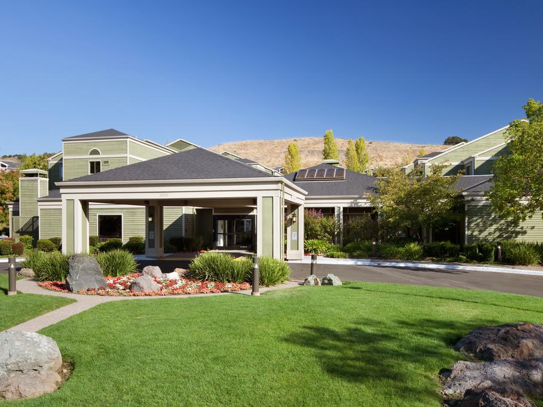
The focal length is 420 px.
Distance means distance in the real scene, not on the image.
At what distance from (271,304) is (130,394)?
5066 millimetres

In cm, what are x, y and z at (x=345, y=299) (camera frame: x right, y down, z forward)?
(184, 239, 1055)

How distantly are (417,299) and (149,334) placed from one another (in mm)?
6909

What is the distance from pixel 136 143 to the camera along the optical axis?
3102 centimetres

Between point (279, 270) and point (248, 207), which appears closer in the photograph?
point (279, 270)

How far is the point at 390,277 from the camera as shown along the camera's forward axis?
55.5ft

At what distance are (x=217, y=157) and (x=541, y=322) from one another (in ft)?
44.1

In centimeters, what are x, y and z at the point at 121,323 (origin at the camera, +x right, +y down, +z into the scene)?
(-295, 237, 819)

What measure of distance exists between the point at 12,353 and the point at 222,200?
58.8ft

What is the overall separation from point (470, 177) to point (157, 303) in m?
25.9

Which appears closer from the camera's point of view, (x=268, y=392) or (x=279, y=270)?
(x=268, y=392)

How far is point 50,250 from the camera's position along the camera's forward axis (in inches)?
1106

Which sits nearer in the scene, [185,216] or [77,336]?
[77,336]

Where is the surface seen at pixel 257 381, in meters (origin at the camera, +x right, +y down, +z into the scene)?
(-0.19, 2.32, 5.49)

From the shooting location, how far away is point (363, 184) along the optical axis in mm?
30592

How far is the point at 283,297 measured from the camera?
36.2 feet

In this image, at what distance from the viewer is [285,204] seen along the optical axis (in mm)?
20124

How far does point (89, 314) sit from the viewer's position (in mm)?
9186

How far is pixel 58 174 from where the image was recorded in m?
35.2

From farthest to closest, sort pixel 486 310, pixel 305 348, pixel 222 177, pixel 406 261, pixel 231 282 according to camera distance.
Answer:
pixel 406 261 > pixel 222 177 > pixel 231 282 > pixel 486 310 > pixel 305 348

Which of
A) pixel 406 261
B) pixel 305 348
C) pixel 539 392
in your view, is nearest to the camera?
pixel 539 392

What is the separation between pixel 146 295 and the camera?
1179cm

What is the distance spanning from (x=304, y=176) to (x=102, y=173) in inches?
729
